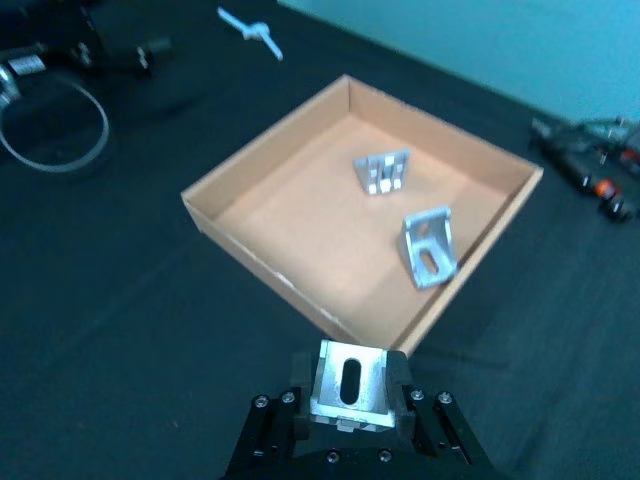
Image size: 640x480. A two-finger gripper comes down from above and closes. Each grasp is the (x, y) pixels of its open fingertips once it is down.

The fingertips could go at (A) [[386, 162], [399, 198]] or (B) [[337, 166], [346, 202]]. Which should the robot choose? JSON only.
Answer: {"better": "A", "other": "misses"}

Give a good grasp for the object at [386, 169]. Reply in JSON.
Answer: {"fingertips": [[336, 184], [425, 166]]}

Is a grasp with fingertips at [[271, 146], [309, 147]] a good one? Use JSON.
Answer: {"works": false, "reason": "off_balance"}

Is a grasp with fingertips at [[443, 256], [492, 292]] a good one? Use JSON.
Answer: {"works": true}

